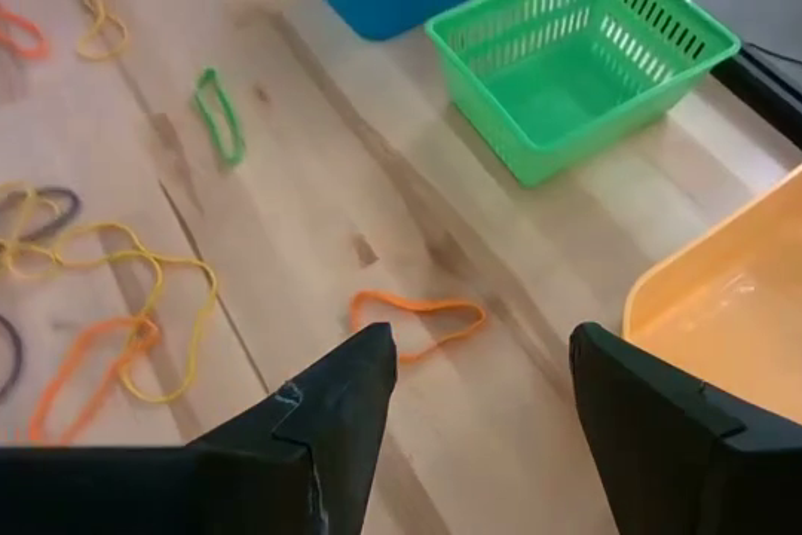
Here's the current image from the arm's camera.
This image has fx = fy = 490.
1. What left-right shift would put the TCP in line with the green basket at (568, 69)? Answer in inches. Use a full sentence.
The left/right gap between the gripper fingers and the green basket at (568, 69) measures 3.0in right.
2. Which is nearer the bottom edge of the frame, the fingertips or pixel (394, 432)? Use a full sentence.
Pixel (394, 432) is closer to the bottom edge than the fingertips.
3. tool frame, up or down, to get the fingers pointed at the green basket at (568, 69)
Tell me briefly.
It's up.
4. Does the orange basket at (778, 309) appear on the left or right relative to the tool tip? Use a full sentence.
The orange basket at (778, 309) is positioned to the gripper's right.
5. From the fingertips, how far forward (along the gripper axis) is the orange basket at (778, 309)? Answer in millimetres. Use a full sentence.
The remaining forward travel before the fingers are even with the orange basket at (778, 309) is 143mm.
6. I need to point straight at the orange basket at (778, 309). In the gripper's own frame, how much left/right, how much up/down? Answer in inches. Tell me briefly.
The gripper should go 6.8in right and 2.4in down.
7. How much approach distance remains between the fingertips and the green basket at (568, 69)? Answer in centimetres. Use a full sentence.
Ignoring sideways offset, the green basket at (568, 69) is ahead of the fingertips along the gripper's pointing direction by 26.9cm.
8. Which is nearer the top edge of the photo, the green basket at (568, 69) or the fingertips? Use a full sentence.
The green basket at (568, 69) is nearer the top of the photo than the fingertips.
